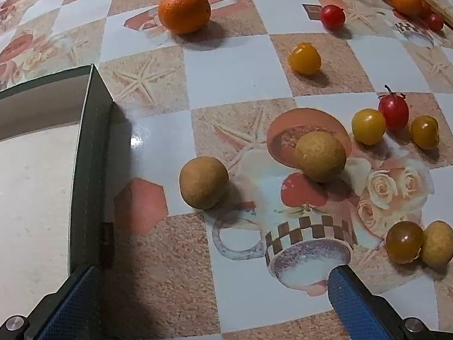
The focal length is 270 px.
Side to side, the width of the brown longan is about 24 millimeters.
Measured point to point, the dark-rimmed empty tray at (89, 168) and the orange at (183, 12) are 125 millimeters apart.
